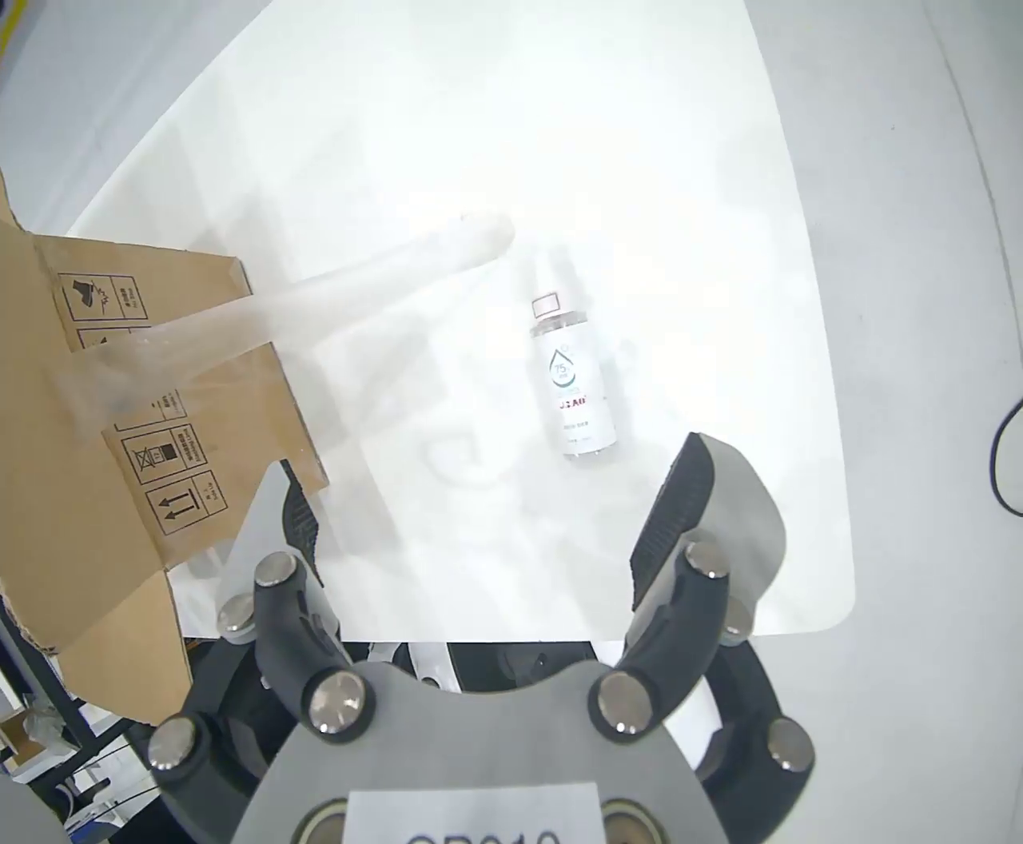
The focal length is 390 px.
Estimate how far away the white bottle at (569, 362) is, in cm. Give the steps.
Actual size ~ 13.5 cm
Endpoints: (541, 257), (594, 452)
Apparent size = sqrt((594 - 541)**2 + (452 - 257)**2) = 202 px
Distance = focal length * actual size / apparent size = 390 * 13.5 / 202 = 26.1 cm
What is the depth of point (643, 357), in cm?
26.9
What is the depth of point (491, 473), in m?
0.337
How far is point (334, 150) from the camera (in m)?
0.306
